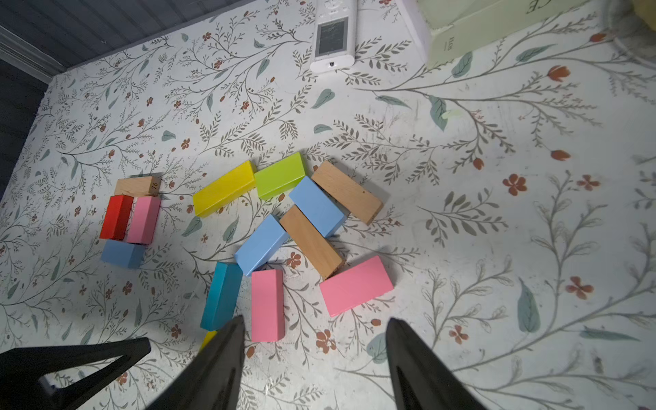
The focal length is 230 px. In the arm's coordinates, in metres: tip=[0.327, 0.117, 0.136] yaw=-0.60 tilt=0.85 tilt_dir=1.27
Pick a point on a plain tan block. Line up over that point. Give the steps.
Plain tan block: pixel (317, 249)
Going straight down, the gripper lands at: (363, 308)
Offset right in the picture ≈ -0.040 m
Offset up in the picture ≈ 0.049 m
Picture right, in the arm's axes = (cos(yaw), sin(yaw)) = (cos(-0.60), sin(-0.60)) = (0.825, -0.565)
Picture up, in the arm's axes = (-sin(yaw), cos(yaw)) = (0.565, 0.825)
Move = offset right * picture right + offset up * picture up = -0.040 * (0.825, -0.565) + 0.049 * (0.565, 0.825) = (-0.005, 0.063) m
New position = tip + move = (0.327, 0.117) + (-0.005, 0.063) = (0.322, 0.180) m
Distance to move = sqrt((-0.005)^2 + 0.063^2) = 0.063 m
Already lined up (within 0.02 m)? 0.063 >= 0.02, so no
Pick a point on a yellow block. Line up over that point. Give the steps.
Yellow block: pixel (235, 182)
Going straight down, the gripper lands at: (363, 308)
Offset right in the picture ≈ -0.144 m
Offset up in the picture ≈ 0.127 m
Picture right, in the arm's axes = (cos(yaw), sin(yaw)) = (cos(-0.60), sin(-0.60)) = (0.825, -0.565)
Picture up, in the arm's axes = (-sin(yaw), cos(yaw)) = (0.565, 0.825)
Move = offset right * picture right + offset up * picture up = -0.144 * (0.825, -0.565) + 0.127 * (0.565, 0.825) = (-0.047, 0.186) m
New position = tip + move = (0.327, 0.117) + (-0.047, 0.186) = (0.280, 0.303) m
Distance to move = sqrt((-0.047)^2 + 0.186^2) = 0.192 m
Already lined up (within 0.02 m)? 0.192 >= 0.02, so no
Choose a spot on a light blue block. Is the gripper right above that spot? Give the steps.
Light blue block: pixel (270, 235)
Going straight down, the gripper lands at: (363, 308)
Offset right in the picture ≈ -0.093 m
Offset up in the picture ≈ 0.065 m
Picture right, in the arm's axes = (cos(yaw), sin(yaw)) = (cos(-0.60), sin(-0.60)) = (0.825, -0.565)
Picture up, in the arm's axes = (-sin(yaw), cos(yaw)) = (0.565, 0.825)
Move = offset right * picture right + offset up * picture up = -0.093 * (0.825, -0.565) + 0.065 * (0.565, 0.825) = (-0.040, 0.106) m
New position = tip + move = (0.327, 0.117) + (-0.040, 0.106) = (0.287, 0.223) m
Distance to move = sqrt((-0.040)^2 + 0.106^2) = 0.113 m
Lined up (within 0.02 m)? 0.113 >= 0.02, so no
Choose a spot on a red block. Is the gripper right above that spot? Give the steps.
Red block: pixel (114, 225)
Going straight down, the gripper lands at: (363, 308)
Offset right in the picture ≈ -0.343 m
Offset up in the picture ≈ 0.091 m
Picture right, in the arm's axes = (cos(yaw), sin(yaw)) = (cos(-0.60), sin(-0.60)) = (0.825, -0.565)
Picture up, in the arm's axes = (-sin(yaw), cos(yaw)) = (0.565, 0.825)
Move = offset right * picture right + offset up * picture up = -0.343 * (0.825, -0.565) + 0.091 * (0.565, 0.825) = (-0.232, 0.269) m
New position = tip + move = (0.327, 0.117) + (-0.232, 0.269) = (0.095, 0.386) m
Distance to move = sqrt((-0.232)^2 + 0.269^2) = 0.355 m
Lined up (within 0.02 m)? 0.355 >= 0.02, so no
